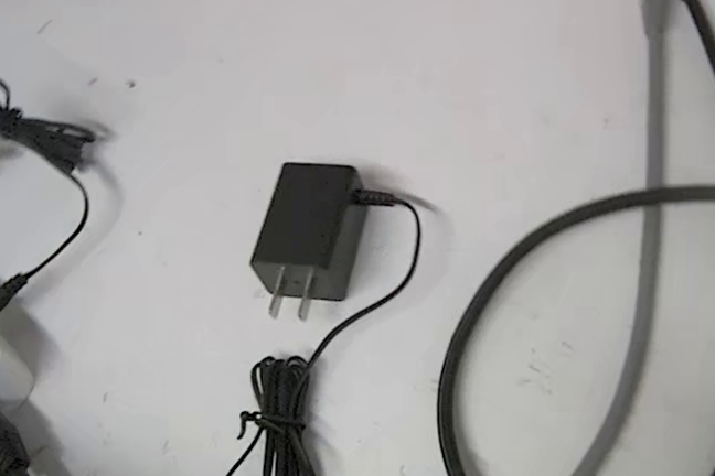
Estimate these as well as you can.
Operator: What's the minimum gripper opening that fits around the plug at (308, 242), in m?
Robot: 0.039 m
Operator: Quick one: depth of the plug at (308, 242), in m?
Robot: 0.299 m
